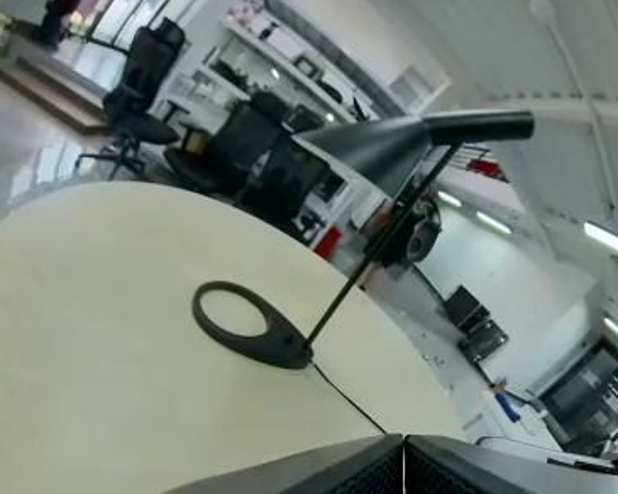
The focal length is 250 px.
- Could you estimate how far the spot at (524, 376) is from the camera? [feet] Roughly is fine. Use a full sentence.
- The range from the camera to the spot at (524, 376) is 10 ft.
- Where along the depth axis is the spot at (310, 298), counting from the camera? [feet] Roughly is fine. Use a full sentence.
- The spot at (310, 298) lies at roughly 2 ft from the camera.
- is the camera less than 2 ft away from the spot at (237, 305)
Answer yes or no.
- Yes.
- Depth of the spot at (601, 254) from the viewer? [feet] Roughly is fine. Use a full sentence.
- The spot at (601, 254) sits 7 ft from the camera.
